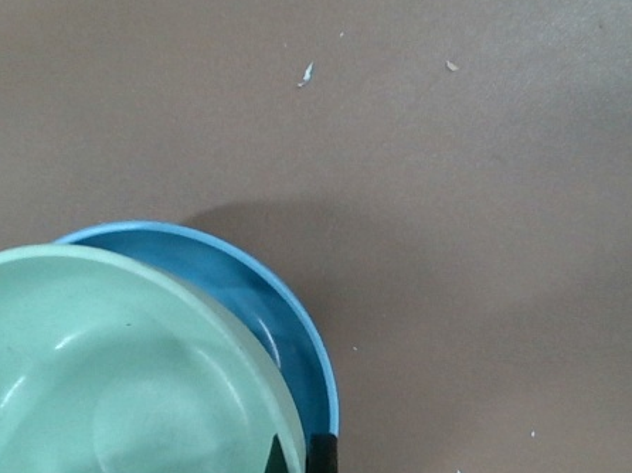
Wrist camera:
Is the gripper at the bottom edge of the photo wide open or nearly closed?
Nearly closed
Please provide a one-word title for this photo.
Bowls
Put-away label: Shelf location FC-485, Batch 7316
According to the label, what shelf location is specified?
The specified shelf location is FC-485.
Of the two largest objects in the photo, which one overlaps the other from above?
The pale green bowl overlaps the blue bowl from above.
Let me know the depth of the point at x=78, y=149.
Around 9.4 in.
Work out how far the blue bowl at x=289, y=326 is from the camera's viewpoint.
I'd say 7.9 in.
